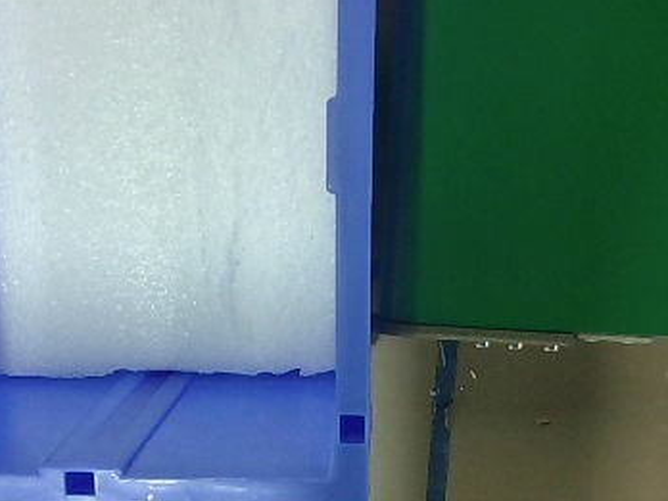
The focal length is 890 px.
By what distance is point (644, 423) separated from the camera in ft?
1.434

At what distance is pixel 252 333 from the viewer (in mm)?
404

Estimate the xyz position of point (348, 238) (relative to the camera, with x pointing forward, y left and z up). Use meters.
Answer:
(0.289, -0.005, 0.004)

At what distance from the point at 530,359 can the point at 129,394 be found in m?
0.193

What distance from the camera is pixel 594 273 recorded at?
35.7 centimetres

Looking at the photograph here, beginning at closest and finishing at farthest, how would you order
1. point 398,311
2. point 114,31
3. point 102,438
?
point 102,438, point 398,311, point 114,31

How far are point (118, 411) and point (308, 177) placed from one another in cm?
12.9

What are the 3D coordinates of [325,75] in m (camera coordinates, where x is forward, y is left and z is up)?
(0.389, 0.004, 0.074)

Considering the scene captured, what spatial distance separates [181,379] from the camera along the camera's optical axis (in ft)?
1.329

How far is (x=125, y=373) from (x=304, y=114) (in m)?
0.145

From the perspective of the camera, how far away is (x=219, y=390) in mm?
394

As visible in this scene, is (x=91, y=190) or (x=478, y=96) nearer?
(x=478, y=96)

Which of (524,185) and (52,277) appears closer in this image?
(524,185)

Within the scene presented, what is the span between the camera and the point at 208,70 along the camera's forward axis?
391 mm

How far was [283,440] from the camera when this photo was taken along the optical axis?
338 millimetres

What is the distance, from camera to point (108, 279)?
404mm

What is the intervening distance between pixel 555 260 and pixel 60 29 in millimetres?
230

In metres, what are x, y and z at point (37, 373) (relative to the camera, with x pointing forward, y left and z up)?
(0.411, 0.138, -0.057)

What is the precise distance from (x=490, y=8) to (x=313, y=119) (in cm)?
8.9

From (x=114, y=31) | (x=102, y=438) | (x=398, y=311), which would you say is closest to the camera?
(x=102, y=438)

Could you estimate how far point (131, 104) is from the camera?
394mm

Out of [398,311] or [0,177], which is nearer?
[398,311]

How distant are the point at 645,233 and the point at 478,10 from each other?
10.9 centimetres
